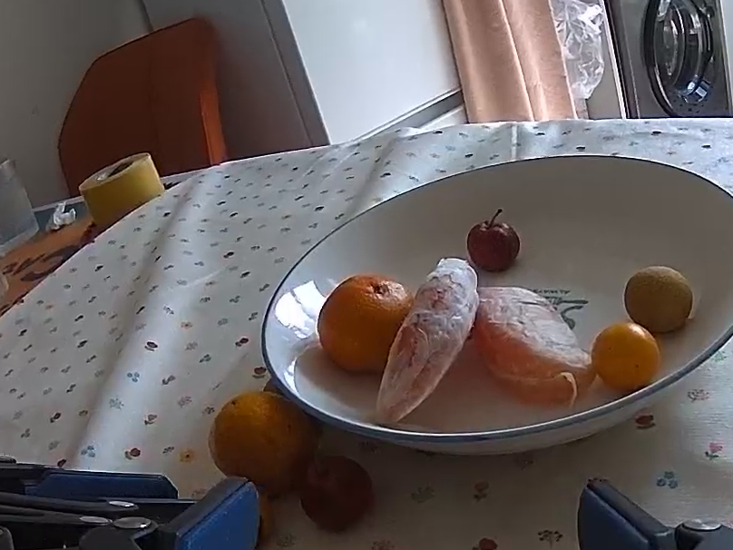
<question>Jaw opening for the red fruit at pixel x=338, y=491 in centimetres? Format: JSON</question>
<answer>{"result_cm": 2.5}</answer>
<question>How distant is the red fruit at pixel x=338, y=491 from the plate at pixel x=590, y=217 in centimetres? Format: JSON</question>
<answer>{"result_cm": 19.0}</answer>
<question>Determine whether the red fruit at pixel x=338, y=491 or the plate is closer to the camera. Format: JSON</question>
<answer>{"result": "red fruit"}</answer>
